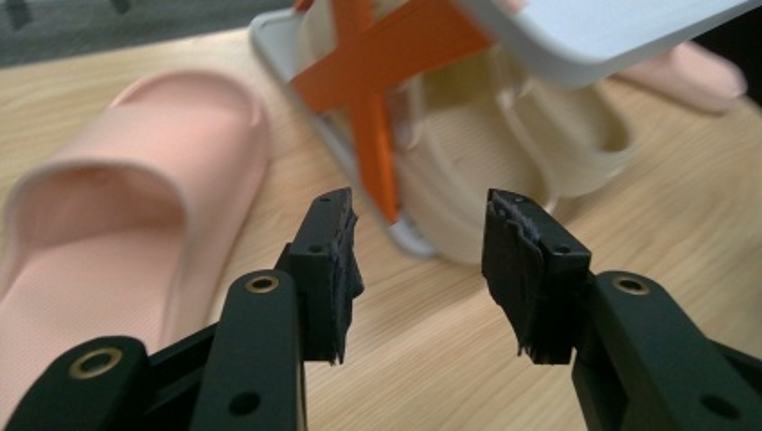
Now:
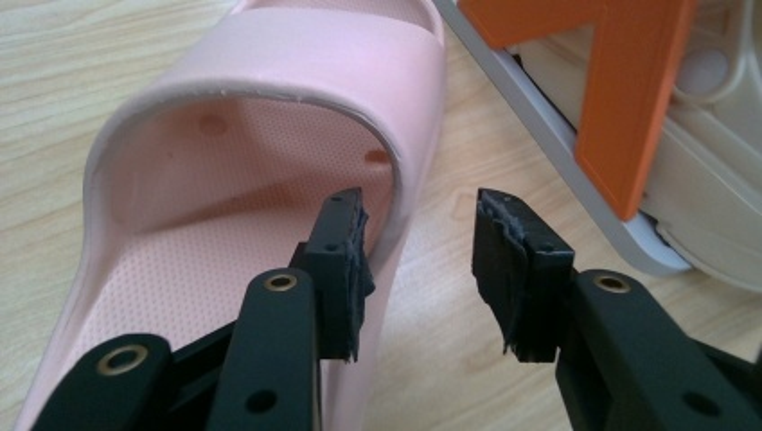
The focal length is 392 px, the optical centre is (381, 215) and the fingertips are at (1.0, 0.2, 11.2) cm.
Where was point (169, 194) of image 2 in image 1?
[64, 222]
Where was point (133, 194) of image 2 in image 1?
[36, 222]
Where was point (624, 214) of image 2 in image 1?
[392, 220]
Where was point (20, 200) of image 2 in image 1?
out of view
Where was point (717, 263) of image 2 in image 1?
[449, 248]
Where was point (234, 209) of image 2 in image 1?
[111, 230]
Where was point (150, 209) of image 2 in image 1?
[50, 231]
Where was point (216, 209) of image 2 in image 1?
[98, 230]
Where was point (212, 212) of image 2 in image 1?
[95, 233]
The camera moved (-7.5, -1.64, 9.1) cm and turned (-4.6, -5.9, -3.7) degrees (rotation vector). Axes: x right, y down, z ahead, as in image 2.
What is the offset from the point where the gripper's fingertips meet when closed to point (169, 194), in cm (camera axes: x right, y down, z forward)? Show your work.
Match in image 1: (64, 222)
Lens distortion: too large to triangulate
Depth by eye ≈ 13.1 cm
Right of the camera = (x - centre x) * depth / focal length = (169 - 381) * 13.1 / 392 = -7.1 cm
Down from the camera = (y - centre y) * depth / focal length = (194 - 215) * 13.1 / 392 = -0.7 cm
Offset = (right, down, depth) - fingertips = (-7.1, -0.7, 13.1) - (1.0, 0.2, 11.2) = (-8.1, -0.9, 1.9) cm
Is that point where the fingertips would close? no
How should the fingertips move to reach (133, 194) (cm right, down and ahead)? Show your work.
Match in image 1: (36, 222)
Lens distortion: small, but there's too little parallax to triangulate reliably
Depth by eye ≈ 11.9 cm
Right of the camera = (x - centre x) * depth / focal length = (133 - 381) * 11.9 / 392 = -7.5 cm
Down from the camera = (y - centre y) * depth / focal length = (194 - 215) * 11.9 / 392 = -0.6 cm
Offset = (right, down, depth) - fingertips = (-7.5, -0.6, 11.9) - (1.0, 0.2, 11.2) = (-8.5, -0.8, 0.7) cm
Is that point where the fingertips would close? no
